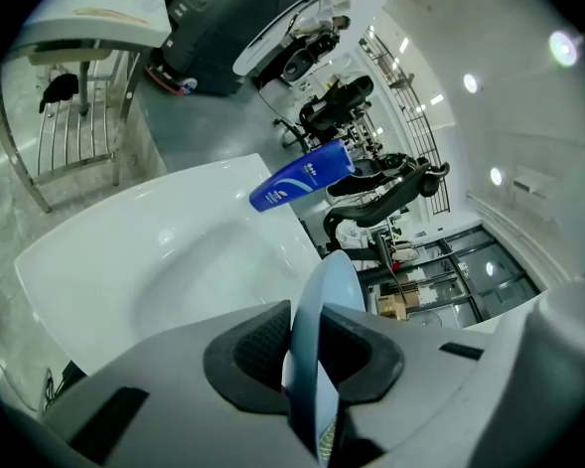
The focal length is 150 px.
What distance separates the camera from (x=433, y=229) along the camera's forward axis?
4157mm

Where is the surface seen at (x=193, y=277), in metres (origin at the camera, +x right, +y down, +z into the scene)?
(-0.124, 0.055, 0.166)

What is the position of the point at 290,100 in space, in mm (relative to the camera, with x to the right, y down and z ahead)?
(-51, -2244, 2021)

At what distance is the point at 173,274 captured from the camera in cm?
14.6

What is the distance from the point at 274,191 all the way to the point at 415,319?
4.49 m

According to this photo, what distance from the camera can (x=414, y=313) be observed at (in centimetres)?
291.1

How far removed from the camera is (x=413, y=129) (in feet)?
11.42

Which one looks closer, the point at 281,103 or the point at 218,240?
the point at 218,240

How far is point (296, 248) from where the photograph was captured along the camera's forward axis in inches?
13.32

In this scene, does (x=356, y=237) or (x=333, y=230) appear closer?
(x=356, y=237)

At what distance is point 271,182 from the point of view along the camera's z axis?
227mm

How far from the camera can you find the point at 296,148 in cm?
175.7

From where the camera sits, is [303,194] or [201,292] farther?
[303,194]

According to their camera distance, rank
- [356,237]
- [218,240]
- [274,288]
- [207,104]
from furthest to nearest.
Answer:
[207,104] > [356,237] > [274,288] > [218,240]

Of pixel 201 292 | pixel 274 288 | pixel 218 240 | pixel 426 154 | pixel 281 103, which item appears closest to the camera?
pixel 201 292

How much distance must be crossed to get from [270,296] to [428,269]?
5457 mm

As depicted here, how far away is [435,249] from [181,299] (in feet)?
20.40

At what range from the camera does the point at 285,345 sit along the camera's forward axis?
0.09 metres

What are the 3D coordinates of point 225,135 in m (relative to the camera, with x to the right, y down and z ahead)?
(-0.485, -0.706, 0.917)

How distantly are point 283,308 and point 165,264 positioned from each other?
0.15 meters

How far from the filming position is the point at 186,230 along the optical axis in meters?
0.17

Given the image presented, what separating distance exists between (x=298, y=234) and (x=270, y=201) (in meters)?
0.13

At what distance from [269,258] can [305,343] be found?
199 millimetres
